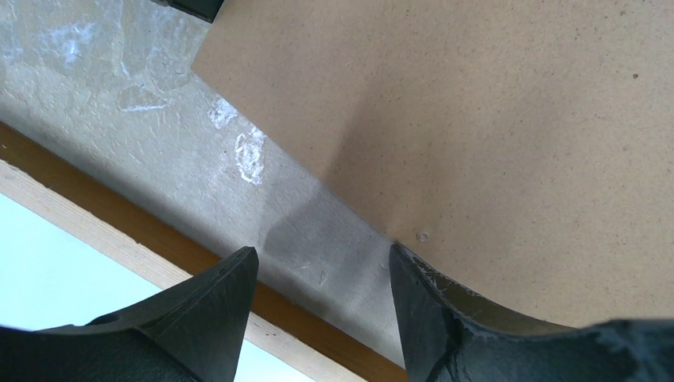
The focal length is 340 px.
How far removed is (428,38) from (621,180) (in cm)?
9.2

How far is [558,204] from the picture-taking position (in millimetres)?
136

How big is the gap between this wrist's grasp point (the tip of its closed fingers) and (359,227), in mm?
19

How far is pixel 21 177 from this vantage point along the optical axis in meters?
0.139

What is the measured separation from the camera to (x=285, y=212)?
5.95 inches

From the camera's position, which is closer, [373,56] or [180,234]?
[373,56]

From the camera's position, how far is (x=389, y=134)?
135mm

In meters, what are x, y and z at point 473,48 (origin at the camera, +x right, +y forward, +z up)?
(0.047, 0.123, 0.053)

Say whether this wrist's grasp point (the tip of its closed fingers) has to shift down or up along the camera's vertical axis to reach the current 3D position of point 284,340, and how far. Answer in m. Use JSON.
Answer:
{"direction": "down", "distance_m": 0.038}

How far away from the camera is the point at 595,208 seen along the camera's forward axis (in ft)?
0.440

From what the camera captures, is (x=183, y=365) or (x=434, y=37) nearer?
(x=183, y=365)

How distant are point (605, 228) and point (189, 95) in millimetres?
178

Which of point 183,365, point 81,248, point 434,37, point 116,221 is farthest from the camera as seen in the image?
point 81,248

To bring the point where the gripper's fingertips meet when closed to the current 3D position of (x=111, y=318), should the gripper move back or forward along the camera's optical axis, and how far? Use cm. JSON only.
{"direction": "back", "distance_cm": 7.7}

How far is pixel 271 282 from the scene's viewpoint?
16.2 centimetres

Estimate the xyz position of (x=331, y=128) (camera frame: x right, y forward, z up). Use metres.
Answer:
(-0.004, 0.137, 0.026)

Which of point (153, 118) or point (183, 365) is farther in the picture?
point (153, 118)

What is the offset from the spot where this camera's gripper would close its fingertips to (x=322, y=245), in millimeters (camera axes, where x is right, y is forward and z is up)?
(-1, 5, 2)

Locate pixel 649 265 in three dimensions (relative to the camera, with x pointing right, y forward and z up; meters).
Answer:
(0.125, 0.137, -0.029)

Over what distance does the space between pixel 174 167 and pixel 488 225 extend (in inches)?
5.44

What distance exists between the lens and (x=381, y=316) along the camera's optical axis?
0.160 metres

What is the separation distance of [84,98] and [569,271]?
0.727ft

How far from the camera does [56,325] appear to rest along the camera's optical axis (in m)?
0.183

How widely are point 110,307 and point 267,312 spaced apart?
0.092 m

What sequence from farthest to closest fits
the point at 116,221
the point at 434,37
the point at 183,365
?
the point at 116,221
the point at 434,37
the point at 183,365

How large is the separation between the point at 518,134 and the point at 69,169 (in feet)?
0.636

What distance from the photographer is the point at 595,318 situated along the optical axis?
0.146 metres
